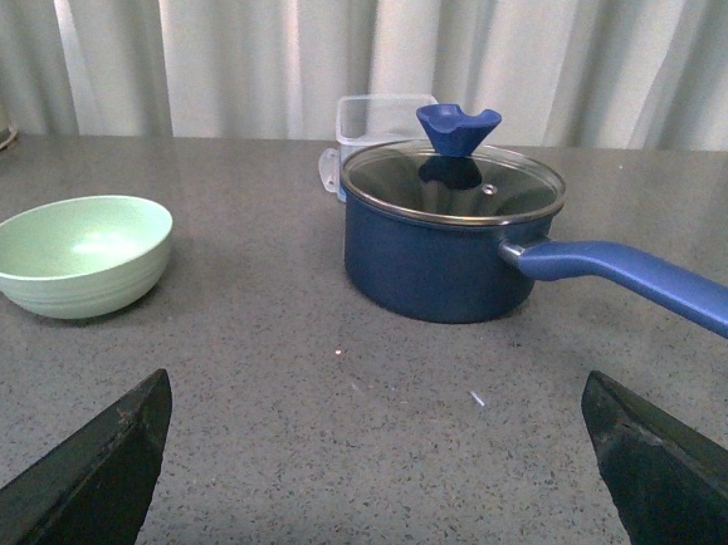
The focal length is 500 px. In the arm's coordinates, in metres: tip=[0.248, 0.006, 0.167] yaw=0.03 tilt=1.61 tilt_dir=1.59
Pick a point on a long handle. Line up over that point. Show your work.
Long handle: pixel (682, 290)
Where the gripper would land: below the image
Gap right in the image ≈ 0.165 m
Gap up in the image ≈ 0.131 m
Image right, in the arm's axes = (cos(yaw), sin(yaw)) = (cos(0.03), sin(0.03)) = (1.000, 0.030)
Image up, in the arm's axes = (-sin(yaw), cos(yaw)) = (-0.030, 1.000)
Move = gap right × image right + gap up × image up = 0.165 × (1.000, 0.030) + 0.131 × (-0.030, 1.000) = (0.161, 0.136) m
Target = tip + move = (0.248, 0.006) + (0.161, 0.136) = (0.409, 0.142) m
Distance to move = √(0.161² + 0.136²) = 0.211 m
Lined up already (within 0.02 m)? 0.211 ≥ 0.02, so no
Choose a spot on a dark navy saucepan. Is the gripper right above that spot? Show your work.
Dark navy saucepan: pixel (449, 246)
Where the gripper would land: below the image
Gap right in the image ≈ 0.074 m
Gap up in the image ≈ 0.226 m
Image right, in the arm's axes = (cos(yaw), sin(yaw)) = (cos(0.03), sin(0.03)) = (1.000, 0.030)
Image up, in the arm's axes = (-sin(yaw), cos(yaw)) = (-0.030, 1.000)
Move = gap right × image right + gap up × image up = 0.074 × (1.000, 0.030) + 0.226 × (-0.030, 1.000) = (0.067, 0.228) m
Target = tip + move = (0.248, 0.006) + (0.067, 0.228) = (0.315, 0.234) m
Distance to move = √(0.067² + 0.228²) = 0.238 m
Lined up (within 0.02 m)? 0.238 ≥ 0.02, so no
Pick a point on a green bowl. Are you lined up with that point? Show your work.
Green bowl: pixel (78, 258)
Where the gripper would land: below the image
Gap right in the image ≈ -0.221 m
Gap up in the image ≈ 0.304 m
Image right, in the arm's axes = (cos(yaw), sin(yaw)) = (cos(0.03), sin(0.03)) = (1.000, 0.030)
Image up, in the arm's axes = (-sin(yaw), cos(yaw)) = (-0.030, 1.000)
Move = gap right × image right + gap up × image up = -0.221 × (1.000, 0.030) + 0.304 × (-0.030, 1.000) = (-0.230, 0.297) m
Target = tip + move = (0.248, 0.006) + (-0.230, 0.297) = (0.018, 0.303) m
Distance to move = √((-0.230)² + 0.297²) = 0.376 m
Lined up (within 0.02 m)? 0.376 ≥ 0.02, so no
